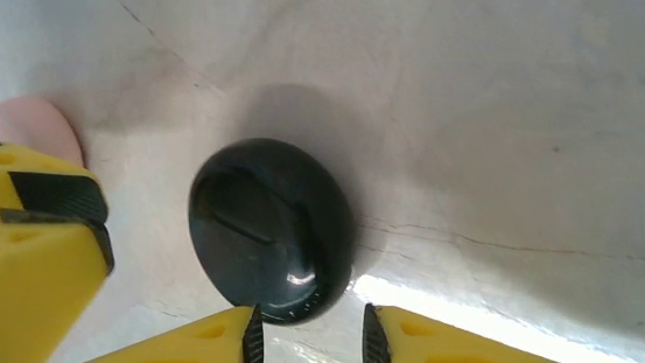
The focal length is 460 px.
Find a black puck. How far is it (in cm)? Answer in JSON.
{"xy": [273, 243], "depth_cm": 10.6}
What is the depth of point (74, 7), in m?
0.163
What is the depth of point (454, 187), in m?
0.098
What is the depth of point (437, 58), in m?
0.093
